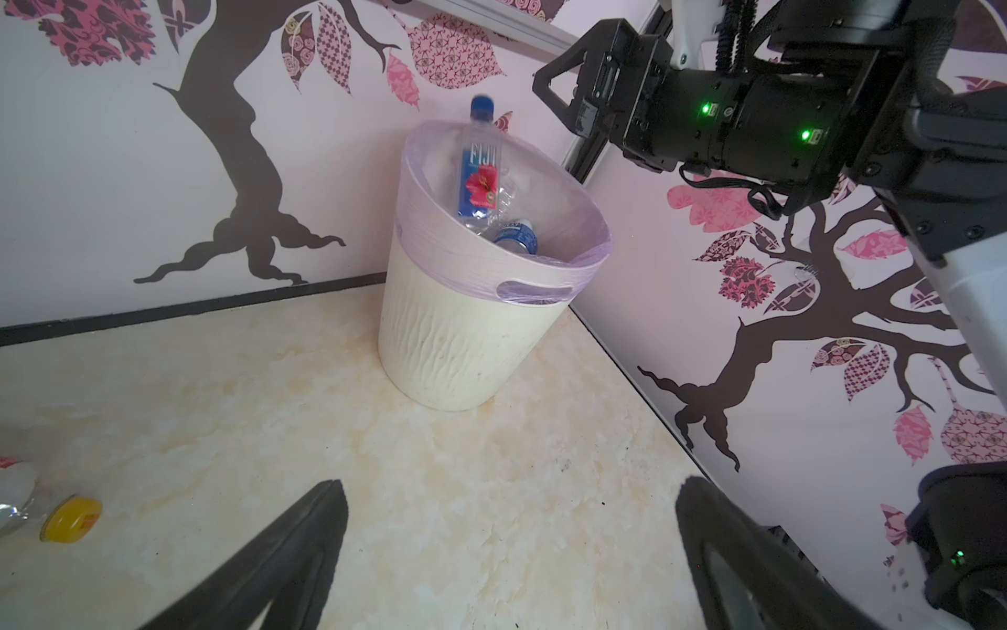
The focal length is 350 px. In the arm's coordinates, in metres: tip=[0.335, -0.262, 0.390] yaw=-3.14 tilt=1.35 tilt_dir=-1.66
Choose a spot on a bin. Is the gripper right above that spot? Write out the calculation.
Bin: at (473, 300)
Where the gripper would land: below the image
Gap right in the image ≈ 0.019 m
Gap up in the image ≈ 0.237 m
Image right, in the arm's axes = (cos(yaw), sin(yaw)) = (cos(-3.14), sin(-3.14)) = (-1.000, -0.002)
Image up, in the arm's axes = (-sin(yaw), cos(yaw)) = (0.002, -1.000)
Move = gap right × image right + gap up × image up = 0.019 × (-1.000, -0.002) + 0.237 × (0.002, -1.000) = (-0.019, -0.237) m
Target = tip + move = (0.335, -0.262) + (-0.019, -0.237) = (0.316, -0.499) m
Length of the move = √((-0.019)² + (-0.237)²) = 0.238 m
Lined up (within 0.02 m)? 0.238 ≥ 0.02, so no
